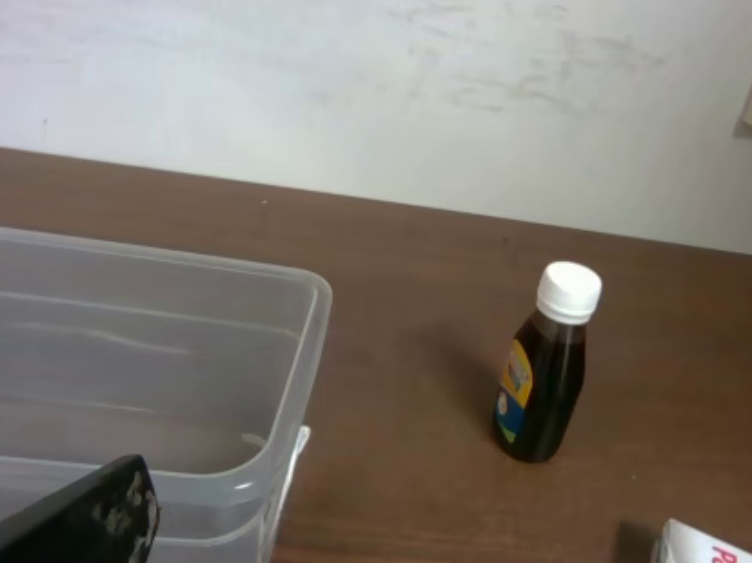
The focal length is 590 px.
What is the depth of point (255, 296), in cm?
28.2
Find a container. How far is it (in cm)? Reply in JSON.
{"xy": [68, 353], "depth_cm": 29.6}
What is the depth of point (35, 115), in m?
0.579
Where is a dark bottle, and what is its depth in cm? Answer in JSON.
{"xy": [540, 391], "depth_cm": 31.3}
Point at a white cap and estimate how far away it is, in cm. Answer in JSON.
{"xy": [573, 284], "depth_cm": 29.4}
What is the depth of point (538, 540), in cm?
29.2
